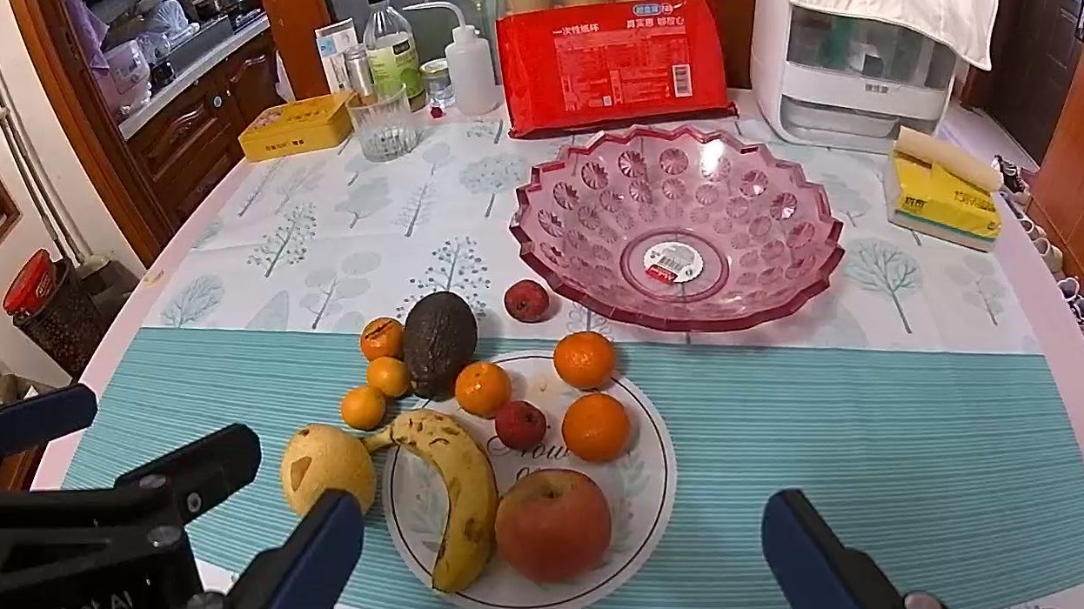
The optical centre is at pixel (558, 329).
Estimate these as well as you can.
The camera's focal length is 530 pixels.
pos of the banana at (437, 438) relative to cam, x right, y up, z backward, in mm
(-84, -64, -346)
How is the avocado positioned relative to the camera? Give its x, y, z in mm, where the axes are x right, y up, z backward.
(-88, 11, -381)
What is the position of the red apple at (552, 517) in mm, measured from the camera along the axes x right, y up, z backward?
(-5, -95, -281)
